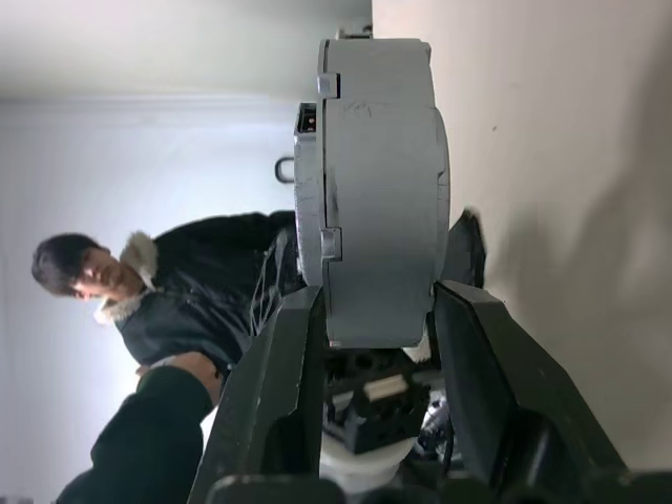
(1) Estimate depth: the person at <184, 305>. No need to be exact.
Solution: 1.01m
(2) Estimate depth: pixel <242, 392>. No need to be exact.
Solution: 0.06m
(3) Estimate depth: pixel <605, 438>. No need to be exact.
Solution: 0.06m
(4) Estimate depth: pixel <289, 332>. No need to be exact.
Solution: 0.07m
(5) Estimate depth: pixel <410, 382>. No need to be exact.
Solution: 0.16m
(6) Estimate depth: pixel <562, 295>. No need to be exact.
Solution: 0.20m
